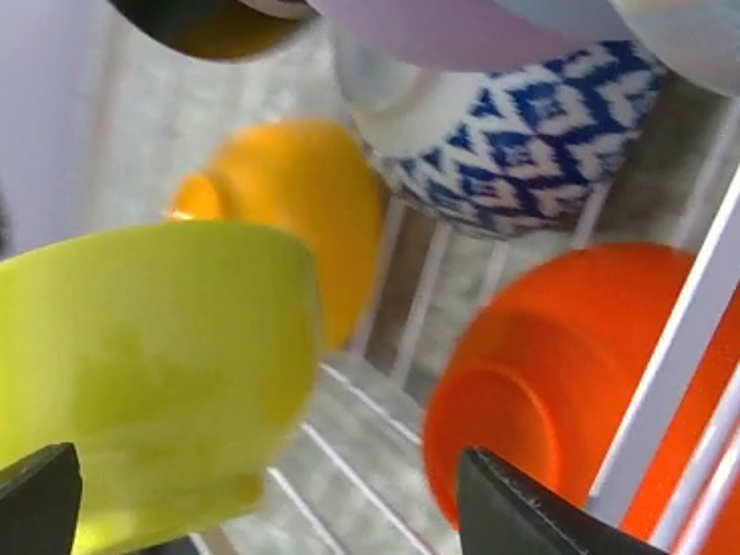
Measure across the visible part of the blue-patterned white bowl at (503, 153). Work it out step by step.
Actual size ≈ 8.3 cm
Edge pixels: (358, 134), (631, 141)
Apparent size = √((631 - 358)² + (141 - 134)²) = 273 px
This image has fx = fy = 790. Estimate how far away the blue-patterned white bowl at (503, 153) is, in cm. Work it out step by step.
Depth = focal length × actual size / apparent size = 790 × 8.3 / 273 = 24.0 cm
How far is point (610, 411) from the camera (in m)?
0.185
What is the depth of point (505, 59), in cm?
16.8
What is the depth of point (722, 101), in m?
0.227
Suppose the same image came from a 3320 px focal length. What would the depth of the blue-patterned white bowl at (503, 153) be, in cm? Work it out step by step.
Depth = focal length × actual size / apparent size = 3320 × 8.3 / 273 = 100.9 cm
